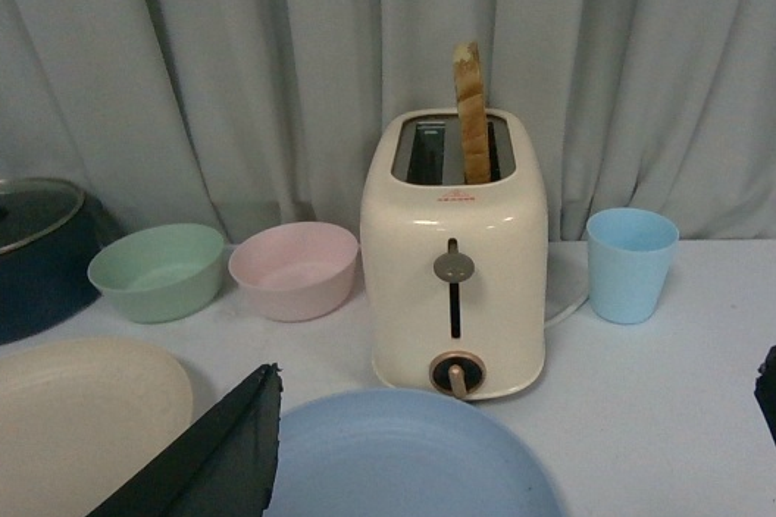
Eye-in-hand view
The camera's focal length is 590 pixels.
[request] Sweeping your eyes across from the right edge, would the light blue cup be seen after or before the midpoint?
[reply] Before.
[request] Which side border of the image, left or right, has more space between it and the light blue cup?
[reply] Left.
